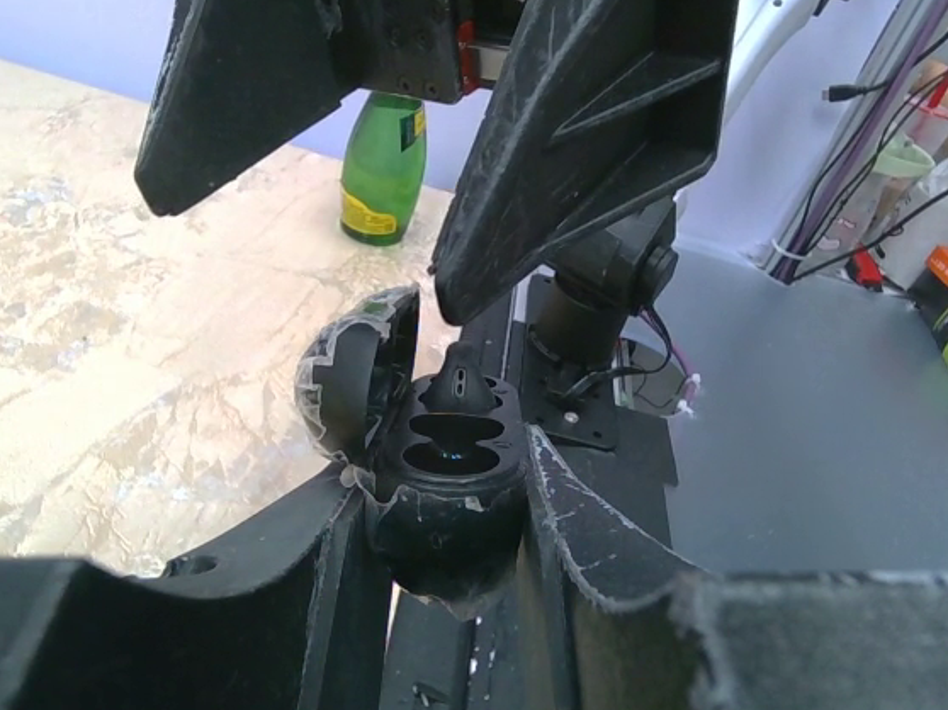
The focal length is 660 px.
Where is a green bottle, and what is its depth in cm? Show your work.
Pixel: (386, 150)
Edge pixels: (346, 162), (422, 177)
Apparent span = sqrt((422 - 346)^2 + (177 - 162)^2) = 77 px
Real span: about 6.4 cm
Depth = focal length * real span / apparent span = 660 * 6.4 / 77 = 54.9 cm
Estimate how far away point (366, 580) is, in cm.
9.7
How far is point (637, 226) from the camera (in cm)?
41.4
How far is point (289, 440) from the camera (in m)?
0.389
